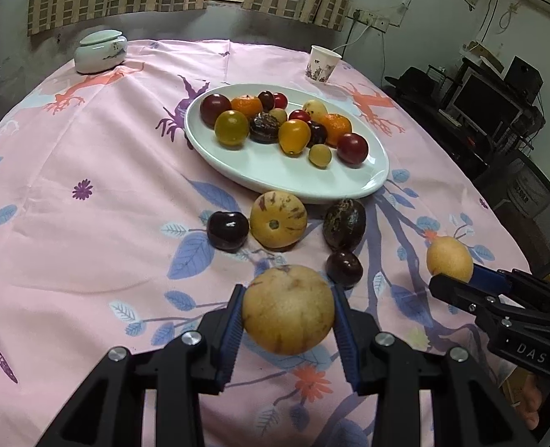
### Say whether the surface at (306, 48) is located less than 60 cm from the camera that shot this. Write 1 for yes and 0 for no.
0

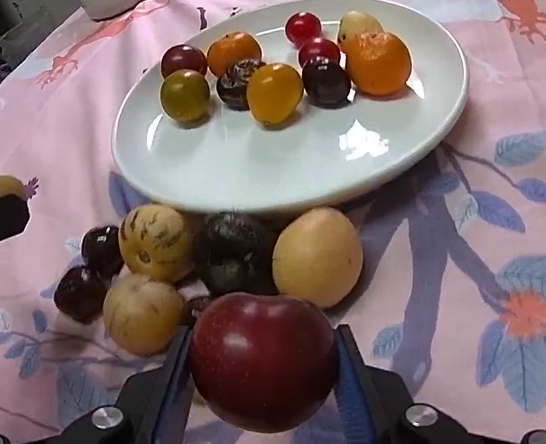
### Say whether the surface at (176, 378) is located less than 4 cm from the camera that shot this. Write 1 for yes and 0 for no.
0

